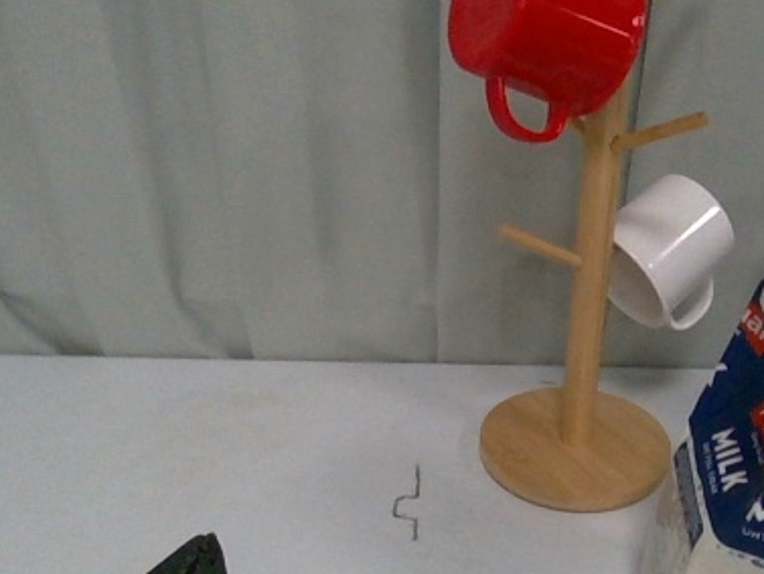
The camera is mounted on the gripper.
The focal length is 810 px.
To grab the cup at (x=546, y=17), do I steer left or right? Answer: In the photo, the cup at (x=546, y=17) is found to the right of the gripper.
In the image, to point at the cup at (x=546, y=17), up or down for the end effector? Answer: To aim directly at the cup at (x=546, y=17), the end effector must shift, in its own camera frame, up.
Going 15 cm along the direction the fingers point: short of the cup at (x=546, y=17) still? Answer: Yep
